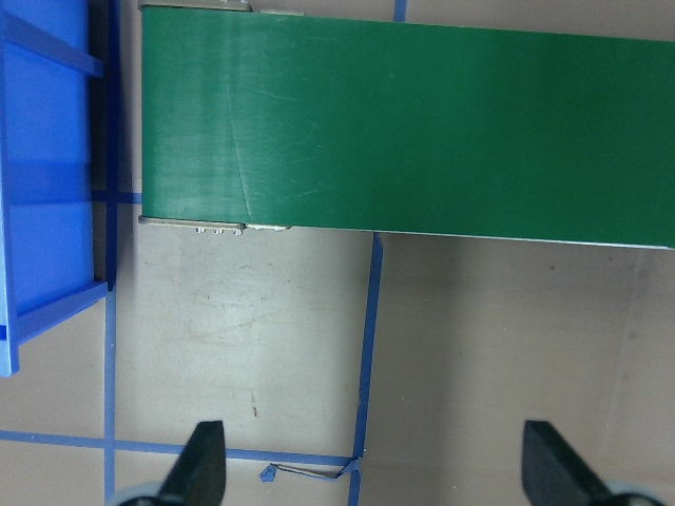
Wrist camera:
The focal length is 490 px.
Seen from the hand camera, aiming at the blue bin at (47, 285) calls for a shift up.
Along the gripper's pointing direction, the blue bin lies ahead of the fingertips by 20.7 cm.
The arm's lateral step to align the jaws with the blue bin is 23.4 cm to the left.
